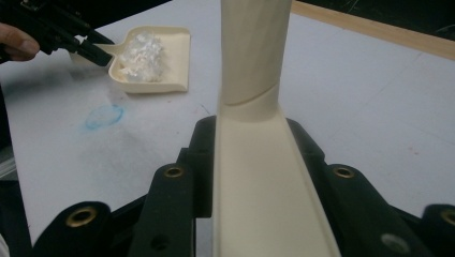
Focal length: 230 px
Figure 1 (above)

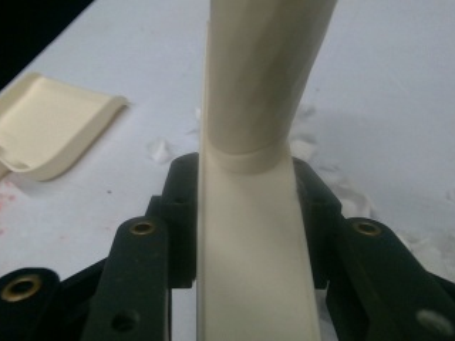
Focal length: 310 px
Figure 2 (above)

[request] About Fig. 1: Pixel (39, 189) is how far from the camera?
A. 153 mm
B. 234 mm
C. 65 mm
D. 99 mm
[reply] B
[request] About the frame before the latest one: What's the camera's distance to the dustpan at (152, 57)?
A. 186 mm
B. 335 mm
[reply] B
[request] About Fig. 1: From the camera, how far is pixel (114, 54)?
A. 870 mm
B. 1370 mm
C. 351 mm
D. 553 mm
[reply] C
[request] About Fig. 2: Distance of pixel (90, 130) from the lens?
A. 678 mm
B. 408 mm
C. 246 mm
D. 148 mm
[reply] C
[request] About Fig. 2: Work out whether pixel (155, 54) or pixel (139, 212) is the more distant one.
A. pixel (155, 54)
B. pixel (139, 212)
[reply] A
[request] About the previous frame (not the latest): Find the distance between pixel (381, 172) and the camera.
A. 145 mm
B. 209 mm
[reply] B
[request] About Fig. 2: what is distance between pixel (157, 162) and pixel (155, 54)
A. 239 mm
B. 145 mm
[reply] B
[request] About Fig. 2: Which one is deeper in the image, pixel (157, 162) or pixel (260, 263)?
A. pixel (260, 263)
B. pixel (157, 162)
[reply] B
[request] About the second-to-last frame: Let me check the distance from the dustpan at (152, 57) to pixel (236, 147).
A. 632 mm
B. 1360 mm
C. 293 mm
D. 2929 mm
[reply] C
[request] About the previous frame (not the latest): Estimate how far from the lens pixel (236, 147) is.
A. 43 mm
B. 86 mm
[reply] B
